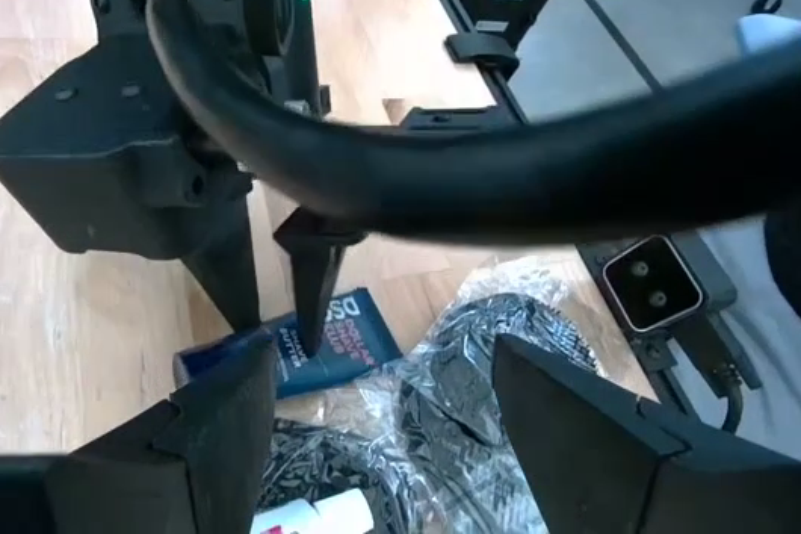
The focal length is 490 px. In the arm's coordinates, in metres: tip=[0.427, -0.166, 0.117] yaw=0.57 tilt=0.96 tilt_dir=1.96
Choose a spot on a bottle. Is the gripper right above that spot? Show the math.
Bottle: pixel (348, 506)
Spot straight below the gripper: (302, 454)
Gap right in the image ≈ 0.018 m
Gap up in the image ≈ -0.019 m
Image right, in the arm's axes = (cos(yaw), sin(yaw)) = (cos(0.57), sin(0.57)) = (0.842, 0.540)
Image up, in the arm's axes = (-sin(yaw), cos(yaw)) = (-0.540, 0.842)
Move = gap right · image right + gap up · image up = 0.018 · (0.842, 0.540) + (-0.019) · (-0.540, 0.842) = (0.025, -0.006) m
New position = tip + move = (0.427, -0.166) + (0.025, -0.006) = (0.452, -0.172) m
Length of the move = √(0.025² + (-0.006)²) = 0.026 m
Lined up (within 0.02 m)? 0.026 ≥ 0.02, so no
